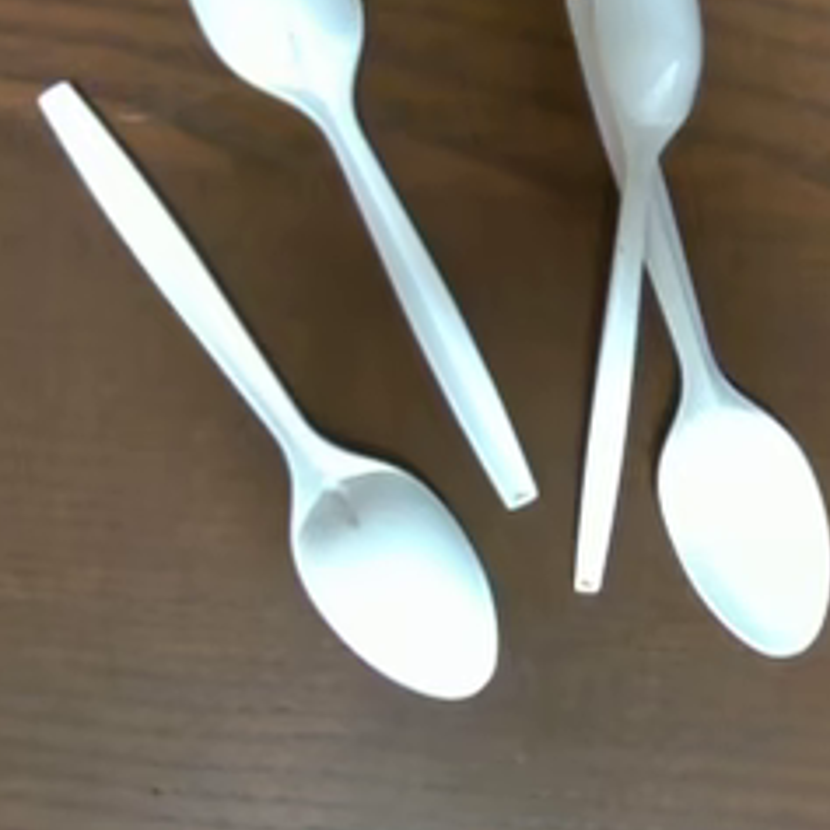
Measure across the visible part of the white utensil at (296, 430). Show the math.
Real span ≈ 16.8 cm
Edge pixels: (67, 86), (471, 692)
Span in pixels = √((471 - 67)² + (692 - 86)²) = 728 px
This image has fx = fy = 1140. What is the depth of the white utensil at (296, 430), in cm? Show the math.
Distance = focal length × real span / span in pixels = 1140 × 16.8 / 728 = 26.3 cm
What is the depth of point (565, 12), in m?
0.277
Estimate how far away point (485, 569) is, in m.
0.267
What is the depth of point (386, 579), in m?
0.256
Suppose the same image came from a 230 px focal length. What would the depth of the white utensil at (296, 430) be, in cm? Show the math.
Distance = focal length × real span / span in pixels = 230 × 16.8 / 728 = 5.3 cm
